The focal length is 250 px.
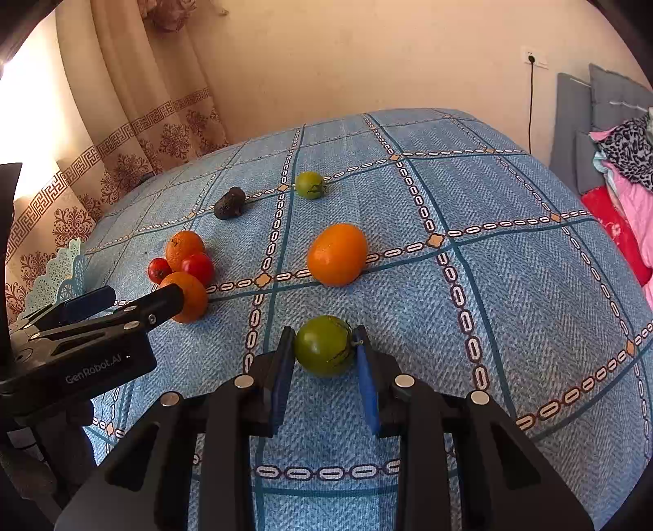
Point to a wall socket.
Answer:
[531,55]

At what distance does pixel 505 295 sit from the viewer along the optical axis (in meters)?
0.117

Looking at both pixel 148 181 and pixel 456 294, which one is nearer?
pixel 456 294

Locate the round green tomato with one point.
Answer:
[325, 345]

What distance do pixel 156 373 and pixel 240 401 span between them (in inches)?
5.01

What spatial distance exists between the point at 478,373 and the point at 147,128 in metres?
0.929

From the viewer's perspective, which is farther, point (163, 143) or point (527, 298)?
point (163, 143)

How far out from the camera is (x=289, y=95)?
2.843ft

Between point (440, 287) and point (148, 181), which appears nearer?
point (440, 287)

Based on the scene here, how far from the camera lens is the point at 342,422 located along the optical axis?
0.341 feet

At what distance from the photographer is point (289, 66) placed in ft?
2.520

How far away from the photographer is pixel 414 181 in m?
0.210

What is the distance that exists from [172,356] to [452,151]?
0.333 m

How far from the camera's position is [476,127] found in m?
0.276

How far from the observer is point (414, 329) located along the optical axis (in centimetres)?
12.4

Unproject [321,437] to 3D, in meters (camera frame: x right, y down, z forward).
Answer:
(-0.001, 0.080, 0.101)

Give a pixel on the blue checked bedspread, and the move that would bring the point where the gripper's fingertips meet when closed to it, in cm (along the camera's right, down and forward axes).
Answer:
[469, 294], offset (8.2, -2.2, -0.3)

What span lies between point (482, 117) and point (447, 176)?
1.056 metres

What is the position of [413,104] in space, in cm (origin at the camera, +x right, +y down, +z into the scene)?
(37.8, -69.7, 85.3)

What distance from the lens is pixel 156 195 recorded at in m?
0.365
